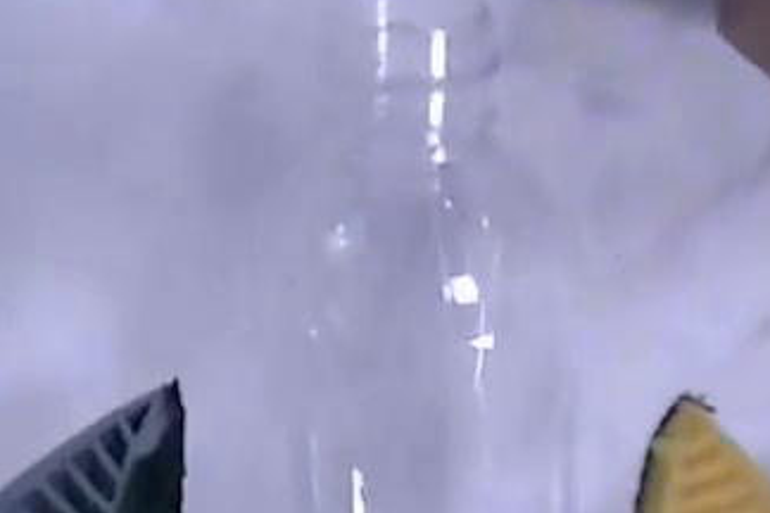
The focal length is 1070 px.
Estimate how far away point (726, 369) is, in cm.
15.5
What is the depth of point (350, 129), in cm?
13.9
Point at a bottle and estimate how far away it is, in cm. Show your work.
Location: (414, 497)
Endpoints: (286, 407), (571, 423)
Apparent size = sqrt((571 - 286)^2 + (423 - 407)^2) = 285 px
True size ≈ 4.2 cm
Depth = focal length * true size / apparent size = 1070 * 4.2 / 285 = 15.8 cm
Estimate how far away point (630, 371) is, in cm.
15.5
